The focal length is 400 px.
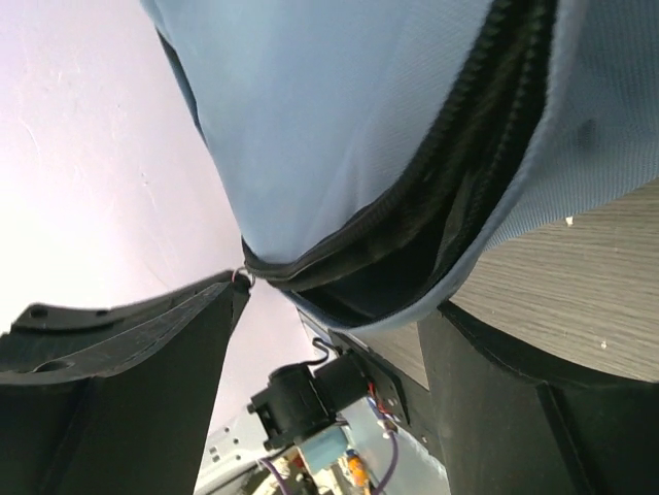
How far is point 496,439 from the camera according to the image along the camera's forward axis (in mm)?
80

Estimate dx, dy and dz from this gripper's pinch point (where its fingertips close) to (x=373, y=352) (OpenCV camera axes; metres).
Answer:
(0.054, 0.110, 0.342)

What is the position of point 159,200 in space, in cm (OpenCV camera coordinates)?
(-29.7, -8.0, 69.4)

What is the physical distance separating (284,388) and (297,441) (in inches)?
2.49

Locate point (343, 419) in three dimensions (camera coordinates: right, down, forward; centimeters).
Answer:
(2.6, 35.6, 83.3)

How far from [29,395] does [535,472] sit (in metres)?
0.078

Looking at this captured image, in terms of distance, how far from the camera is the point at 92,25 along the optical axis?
0.624 meters

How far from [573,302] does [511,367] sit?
13.8 centimetres

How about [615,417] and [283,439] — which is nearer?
[615,417]

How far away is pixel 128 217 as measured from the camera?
68.0 centimetres

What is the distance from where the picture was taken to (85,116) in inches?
25.06

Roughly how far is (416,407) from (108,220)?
565 millimetres

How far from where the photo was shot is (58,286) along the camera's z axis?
0.655 m

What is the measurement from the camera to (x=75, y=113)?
0.631m

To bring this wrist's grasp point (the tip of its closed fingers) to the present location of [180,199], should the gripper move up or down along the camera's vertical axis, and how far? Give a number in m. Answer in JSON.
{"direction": "up", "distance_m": 0.101}

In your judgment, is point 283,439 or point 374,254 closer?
point 374,254

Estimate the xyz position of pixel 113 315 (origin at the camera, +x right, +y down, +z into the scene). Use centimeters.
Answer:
(-11.3, 3.5, 20.8)

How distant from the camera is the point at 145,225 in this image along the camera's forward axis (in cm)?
69.2

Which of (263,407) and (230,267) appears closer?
(263,407)

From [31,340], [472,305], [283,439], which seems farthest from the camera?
[283,439]

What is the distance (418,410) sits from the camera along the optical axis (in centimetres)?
42.8

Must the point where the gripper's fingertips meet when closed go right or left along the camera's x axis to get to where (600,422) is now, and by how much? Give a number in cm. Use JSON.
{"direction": "right", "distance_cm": 3.7}

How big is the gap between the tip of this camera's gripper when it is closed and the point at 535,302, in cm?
12.9

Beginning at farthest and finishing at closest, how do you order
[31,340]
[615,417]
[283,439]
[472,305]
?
[283,439] > [472,305] > [31,340] > [615,417]

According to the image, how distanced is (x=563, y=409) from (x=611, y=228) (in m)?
0.130

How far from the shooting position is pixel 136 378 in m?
0.076

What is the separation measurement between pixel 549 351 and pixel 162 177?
0.649 meters
